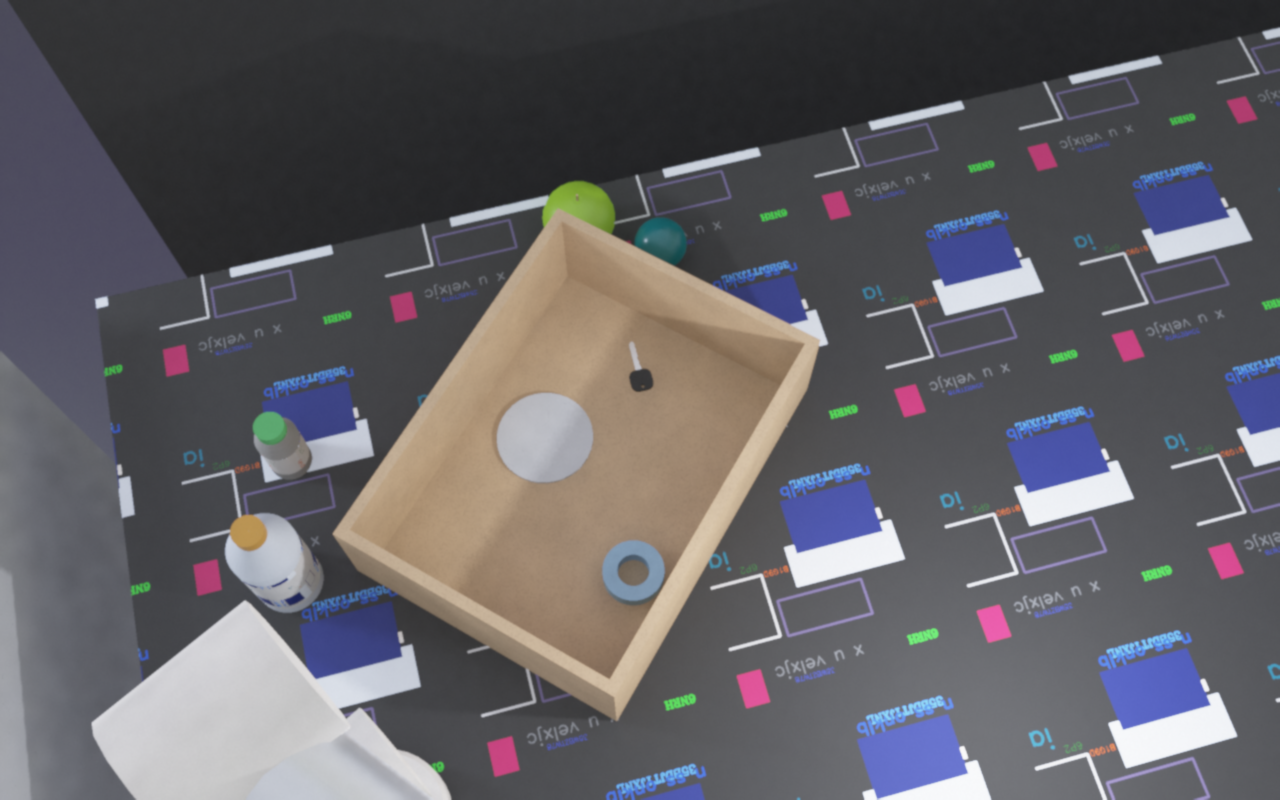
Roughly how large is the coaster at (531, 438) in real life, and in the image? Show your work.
Actual span ≈ 9.9 cm
Edges: (497, 438), (592, 438)
Span in the image = 592 − 497 = 95 px
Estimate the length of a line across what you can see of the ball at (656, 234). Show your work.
Actual span ≈ 5.3 cm
Edges: (641, 227), (685, 249)
Span in the image = √((685 − 641)² + (249 − 227)²) = 49 px
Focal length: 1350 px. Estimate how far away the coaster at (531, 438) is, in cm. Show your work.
Distance from the camera = focal length × actual span ÷ span in the image = 1350 × 9.9 ÷ 95 = 140.7 cm
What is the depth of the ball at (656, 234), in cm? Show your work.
Distance from the camera = focal length × actual span ÷ span in the image = 1350 × 5.3 ÷ 49 = 146.0 cm
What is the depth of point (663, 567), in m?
1.33
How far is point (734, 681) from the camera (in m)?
1.31
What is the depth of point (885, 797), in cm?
126.7
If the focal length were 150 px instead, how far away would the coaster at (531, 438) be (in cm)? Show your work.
Distance from the camera = focal length × actual span ÷ span in the image = 150 × 9.9 ÷ 95 = 15.6 cm
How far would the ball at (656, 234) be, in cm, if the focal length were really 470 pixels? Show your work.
Distance from the camera = focal length × actual span ÷ span in the image = 470 × 5.3 ÷ 49 = 50.8 cm
